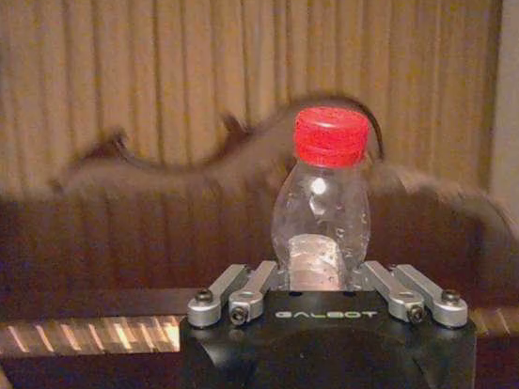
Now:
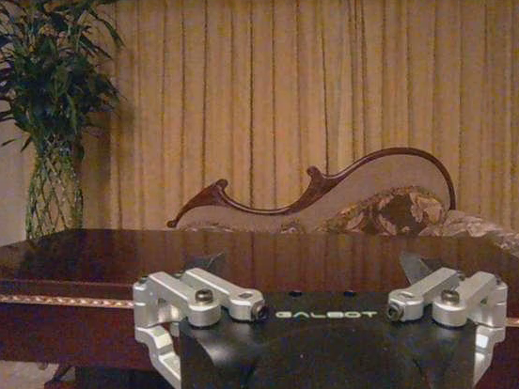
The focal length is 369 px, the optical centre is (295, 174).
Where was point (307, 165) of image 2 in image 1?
[225, 114]
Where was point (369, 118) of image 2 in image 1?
[293, 60]
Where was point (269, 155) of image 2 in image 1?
[179, 101]
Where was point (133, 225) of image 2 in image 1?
[10, 187]
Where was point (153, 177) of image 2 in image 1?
[33, 127]
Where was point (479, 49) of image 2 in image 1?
out of view
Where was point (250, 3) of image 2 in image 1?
out of view
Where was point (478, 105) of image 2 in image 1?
[408, 50]
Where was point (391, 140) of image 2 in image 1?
[318, 86]
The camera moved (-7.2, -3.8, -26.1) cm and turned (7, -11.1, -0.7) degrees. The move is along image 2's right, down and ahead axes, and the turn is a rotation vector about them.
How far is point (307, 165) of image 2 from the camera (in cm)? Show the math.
Same point in image 1: (225, 114)
Lens distortion: small
Without the rotation = (225, 114) rotated by (-7, 11.1, 0.7) degrees = (298, 160)
Parallax in x = 298 - 307 = -9 px, too small to triangulate
Depth ≈ 270.1 cm
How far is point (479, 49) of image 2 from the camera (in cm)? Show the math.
Same point in image 1: out of view, so can't triangulate
Depth ≈ 257.5 cm
